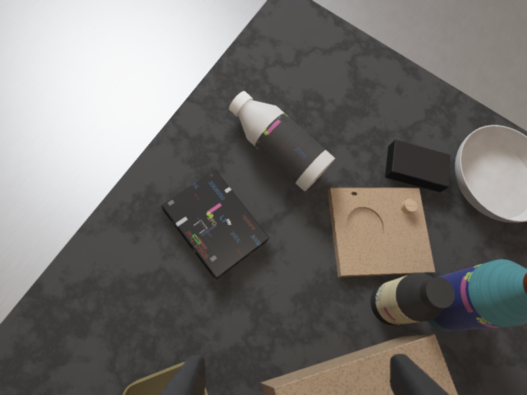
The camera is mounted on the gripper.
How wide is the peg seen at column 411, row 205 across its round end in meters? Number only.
0.017
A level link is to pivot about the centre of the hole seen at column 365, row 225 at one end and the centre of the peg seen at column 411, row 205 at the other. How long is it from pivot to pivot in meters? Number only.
0.064
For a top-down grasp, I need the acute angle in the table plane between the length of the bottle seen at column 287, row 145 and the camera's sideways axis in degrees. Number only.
42
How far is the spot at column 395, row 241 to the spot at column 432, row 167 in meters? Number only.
0.116
